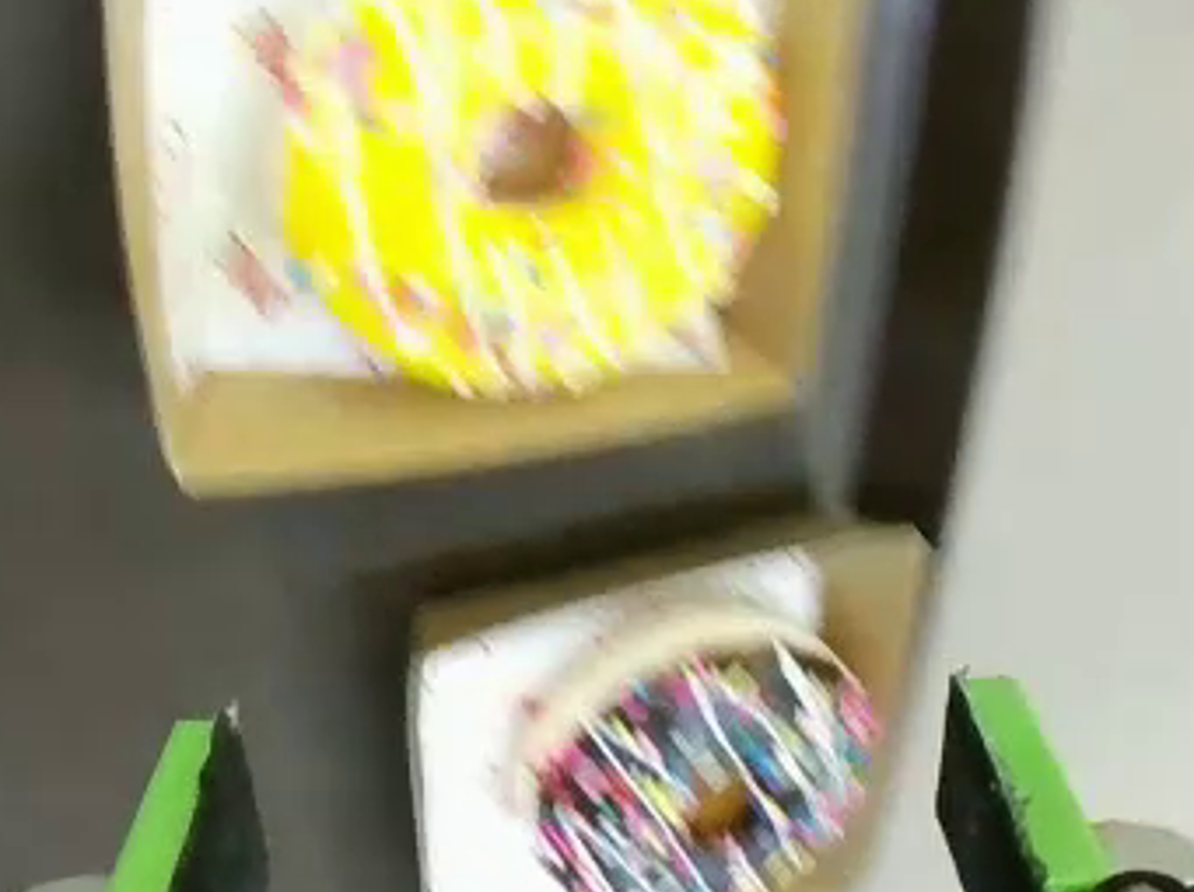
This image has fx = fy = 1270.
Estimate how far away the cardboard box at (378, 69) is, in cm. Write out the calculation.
Actual span ≈ 14.7 cm
Edge pixels: (110, 69), (859, 69)
Span in pixels = 859 - 110 = 749 px
Distance = focal length * actual span / span in pixels = 1270 * 14.7 / 749 = 24.9 cm
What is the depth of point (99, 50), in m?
0.220
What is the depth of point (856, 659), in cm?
32.0
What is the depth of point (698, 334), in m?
0.275
